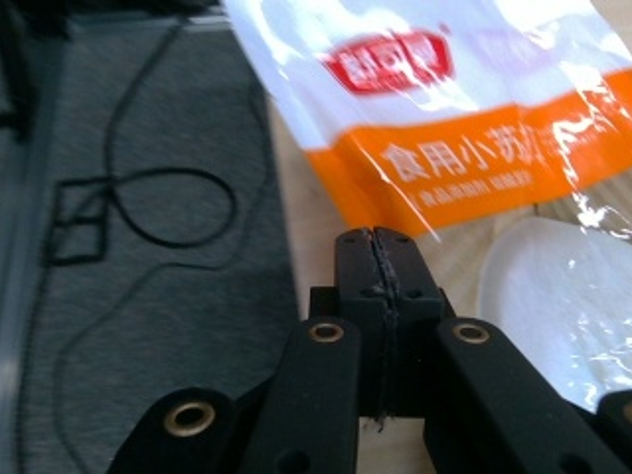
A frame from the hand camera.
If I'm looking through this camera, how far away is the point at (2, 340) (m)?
0.822 m.

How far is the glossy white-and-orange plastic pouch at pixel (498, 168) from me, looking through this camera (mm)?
136 mm.

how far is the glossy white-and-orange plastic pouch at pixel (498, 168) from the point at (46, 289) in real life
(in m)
0.950 m.

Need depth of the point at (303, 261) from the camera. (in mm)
165 mm.

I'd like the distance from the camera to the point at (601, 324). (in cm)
12.5 cm.

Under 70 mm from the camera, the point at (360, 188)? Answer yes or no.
No.

